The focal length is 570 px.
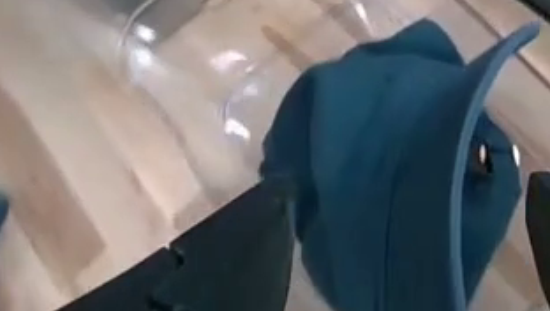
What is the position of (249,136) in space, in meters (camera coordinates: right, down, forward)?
(-0.016, -0.013, 0.404)

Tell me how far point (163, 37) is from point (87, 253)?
0.544 feet

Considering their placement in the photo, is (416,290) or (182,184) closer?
(416,290)

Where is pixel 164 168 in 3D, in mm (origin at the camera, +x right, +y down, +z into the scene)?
(-75, 8, 420)

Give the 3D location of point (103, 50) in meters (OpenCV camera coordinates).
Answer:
(-0.134, -0.084, 0.474)

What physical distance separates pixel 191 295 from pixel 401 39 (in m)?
0.293

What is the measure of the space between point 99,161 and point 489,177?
28.1 cm

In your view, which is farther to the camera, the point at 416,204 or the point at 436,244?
the point at 416,204

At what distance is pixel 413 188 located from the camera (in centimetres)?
22.7

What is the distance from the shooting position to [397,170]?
0.806ft

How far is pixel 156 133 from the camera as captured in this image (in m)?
0.433

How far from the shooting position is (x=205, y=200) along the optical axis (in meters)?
0.402

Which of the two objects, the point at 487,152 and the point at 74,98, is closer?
the point at 487,152

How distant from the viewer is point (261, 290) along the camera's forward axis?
8.5cm

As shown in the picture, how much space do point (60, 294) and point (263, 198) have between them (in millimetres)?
364

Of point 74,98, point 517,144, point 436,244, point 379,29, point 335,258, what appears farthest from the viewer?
point 74,98

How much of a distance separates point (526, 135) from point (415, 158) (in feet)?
0.456

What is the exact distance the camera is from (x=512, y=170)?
302mm

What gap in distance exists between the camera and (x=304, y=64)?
405mm

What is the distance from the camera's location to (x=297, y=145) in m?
0.313

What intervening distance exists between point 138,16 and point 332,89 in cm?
23.3

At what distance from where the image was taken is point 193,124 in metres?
0.423

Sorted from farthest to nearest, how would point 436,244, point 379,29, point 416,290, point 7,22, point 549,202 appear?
point 7,22 → point 379,29 → point 416,290 → point 436,244 → point 549,202
